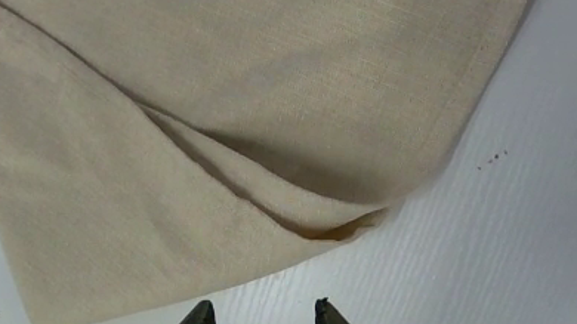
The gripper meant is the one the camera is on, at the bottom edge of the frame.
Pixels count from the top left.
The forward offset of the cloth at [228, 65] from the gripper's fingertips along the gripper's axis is 164 mm.
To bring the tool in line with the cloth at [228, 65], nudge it left.
